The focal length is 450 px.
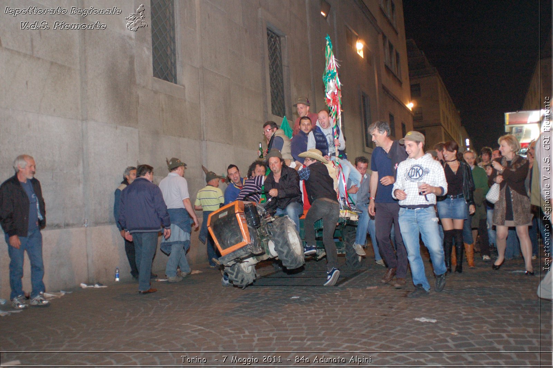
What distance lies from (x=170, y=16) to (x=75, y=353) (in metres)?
8.61

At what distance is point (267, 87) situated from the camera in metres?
14.2

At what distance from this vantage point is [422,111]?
198 ft

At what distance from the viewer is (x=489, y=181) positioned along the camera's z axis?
824 centimetres

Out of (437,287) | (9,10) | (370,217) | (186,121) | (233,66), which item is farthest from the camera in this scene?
(233,66)

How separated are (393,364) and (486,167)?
25.0 feet

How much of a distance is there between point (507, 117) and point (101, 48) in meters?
19.8

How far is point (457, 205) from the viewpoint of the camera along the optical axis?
741 centimetres

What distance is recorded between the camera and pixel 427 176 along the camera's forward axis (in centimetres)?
578

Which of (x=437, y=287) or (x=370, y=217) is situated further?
(x=370, y=217)

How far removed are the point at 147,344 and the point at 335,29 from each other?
63.4ft

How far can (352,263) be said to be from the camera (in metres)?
8.16

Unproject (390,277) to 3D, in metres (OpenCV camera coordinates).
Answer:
(1.65, 1.36, 6.56)

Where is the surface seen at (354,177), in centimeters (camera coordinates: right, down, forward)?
(149, -13, 873)

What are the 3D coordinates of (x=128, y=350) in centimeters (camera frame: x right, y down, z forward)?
(-135, 152, 415)

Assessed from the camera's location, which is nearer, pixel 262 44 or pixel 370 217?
pixel 370 217

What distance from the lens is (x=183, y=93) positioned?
10477mm

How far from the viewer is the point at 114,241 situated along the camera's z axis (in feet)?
27.4

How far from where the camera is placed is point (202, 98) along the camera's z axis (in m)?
11.1

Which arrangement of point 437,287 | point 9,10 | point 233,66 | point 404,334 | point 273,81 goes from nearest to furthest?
point 404,334 → point 437,287 → point 9,10 → point 233,66 → point 273,81

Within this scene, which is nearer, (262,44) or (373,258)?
(373,258)

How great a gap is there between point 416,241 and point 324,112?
3.35 meters

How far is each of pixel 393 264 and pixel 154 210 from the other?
3797mm
